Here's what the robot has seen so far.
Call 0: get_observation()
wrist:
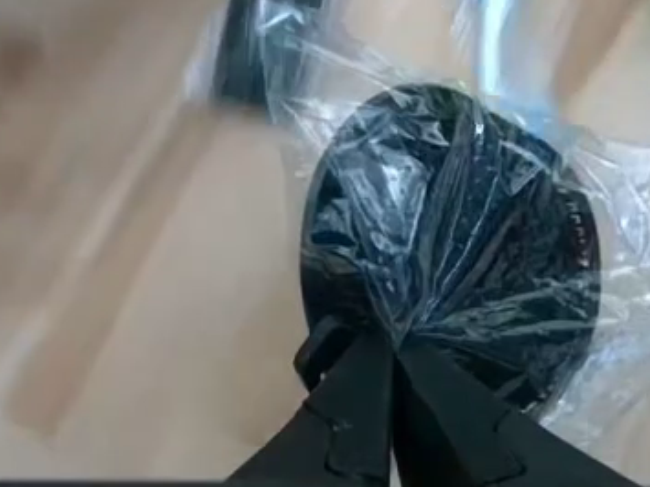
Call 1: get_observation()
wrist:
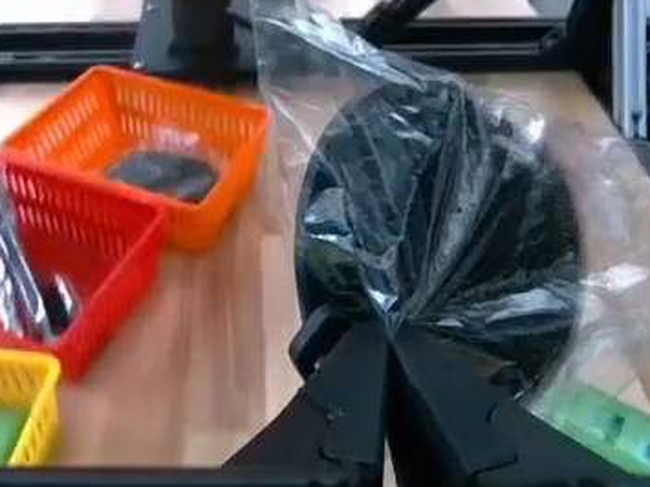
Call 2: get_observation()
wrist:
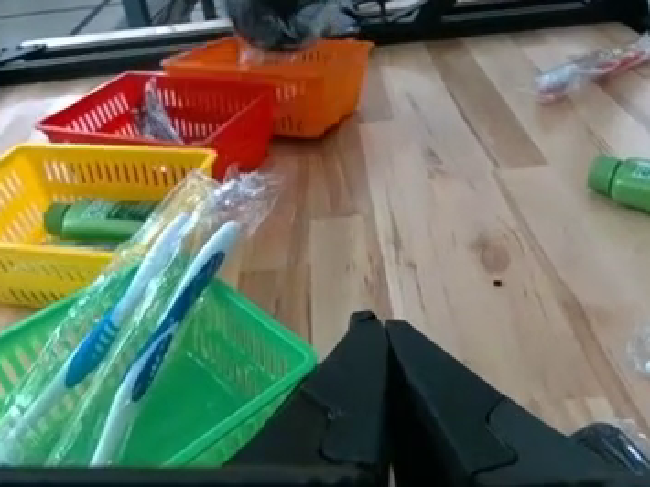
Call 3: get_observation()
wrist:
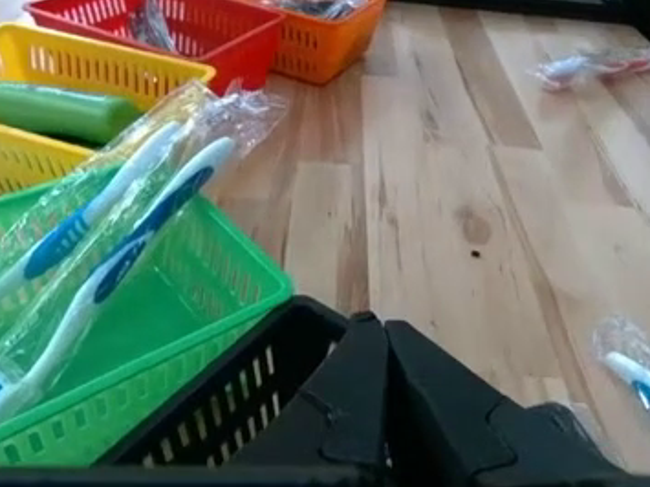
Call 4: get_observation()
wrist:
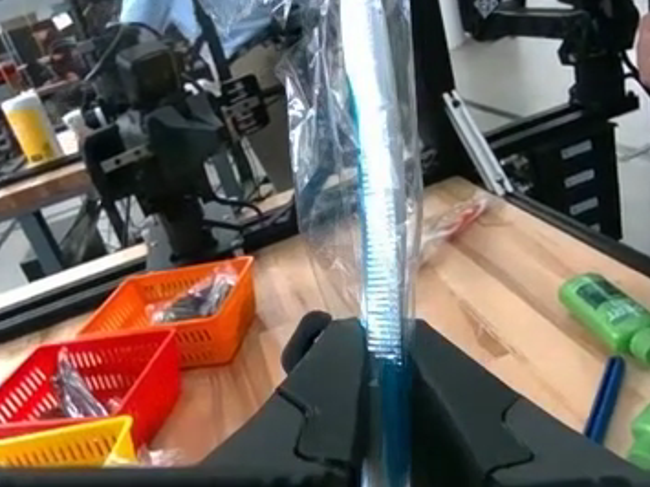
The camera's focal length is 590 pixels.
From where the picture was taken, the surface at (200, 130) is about 542 mm away.
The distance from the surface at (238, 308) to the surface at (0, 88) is 5219 mm.
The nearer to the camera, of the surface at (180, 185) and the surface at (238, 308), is the surface at (238, 308).
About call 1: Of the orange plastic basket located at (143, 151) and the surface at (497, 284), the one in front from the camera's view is the surface at (497, 284).
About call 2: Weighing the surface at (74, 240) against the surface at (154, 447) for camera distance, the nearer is the surface at (154, 447).
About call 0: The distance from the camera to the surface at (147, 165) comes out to 188 mm.
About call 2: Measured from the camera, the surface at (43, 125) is 466 mm away.
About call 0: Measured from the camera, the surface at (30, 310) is 175 mm away.
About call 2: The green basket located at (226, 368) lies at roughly 288 mm from the camera.
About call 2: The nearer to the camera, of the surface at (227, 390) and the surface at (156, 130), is the surface at (227, 390).
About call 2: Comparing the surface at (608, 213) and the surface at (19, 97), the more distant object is the surface at (19, 97).
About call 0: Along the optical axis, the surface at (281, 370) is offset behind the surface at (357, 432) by 123 mm.
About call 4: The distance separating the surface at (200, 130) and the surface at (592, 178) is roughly 613 mm.
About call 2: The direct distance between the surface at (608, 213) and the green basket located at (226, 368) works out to 267 mm.
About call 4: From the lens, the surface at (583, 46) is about 828 mm away.
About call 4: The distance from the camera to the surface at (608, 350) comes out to 431 mm.
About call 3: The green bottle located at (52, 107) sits 329 mm from the camera.
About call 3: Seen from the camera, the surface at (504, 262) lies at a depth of 338 mm.
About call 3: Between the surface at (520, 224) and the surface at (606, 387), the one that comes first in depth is the surface at (606, 387).
